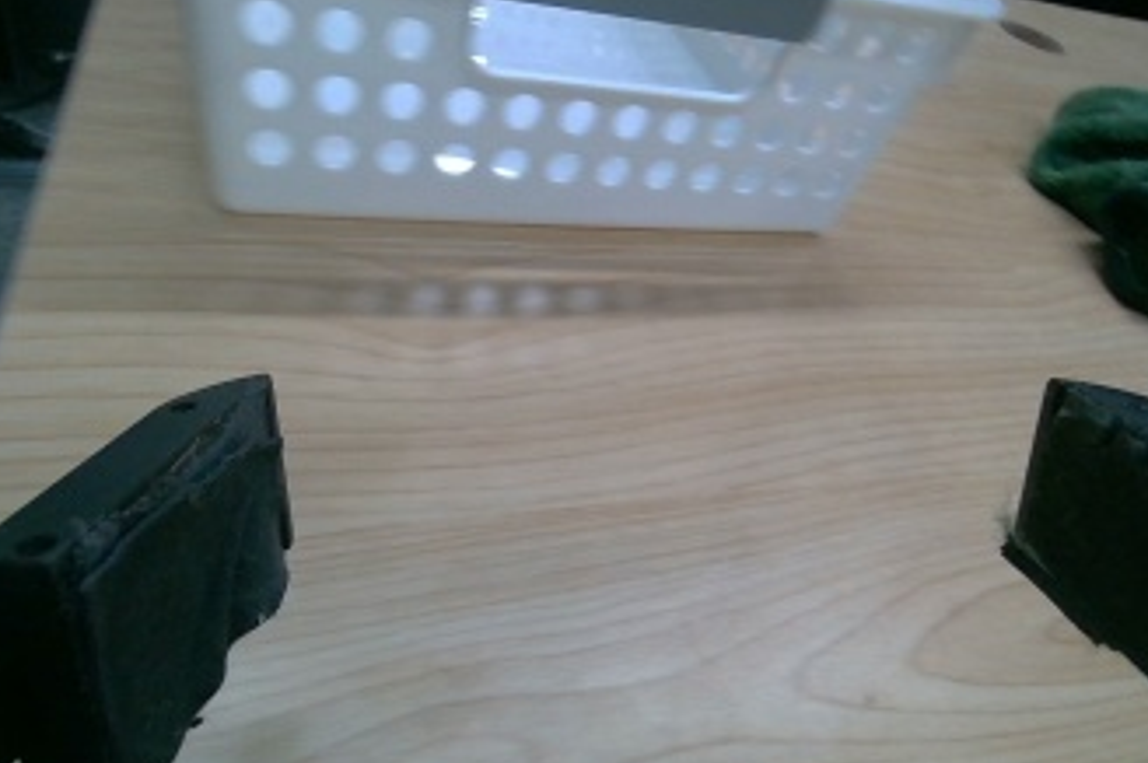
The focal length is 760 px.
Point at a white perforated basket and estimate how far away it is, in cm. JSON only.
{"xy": [418, 99], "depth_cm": 18.2}
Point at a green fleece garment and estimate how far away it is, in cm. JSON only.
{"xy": [1142, 166], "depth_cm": 31.9}
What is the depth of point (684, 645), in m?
0.15
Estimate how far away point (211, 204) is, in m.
0.20
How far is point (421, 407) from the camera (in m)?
0.17
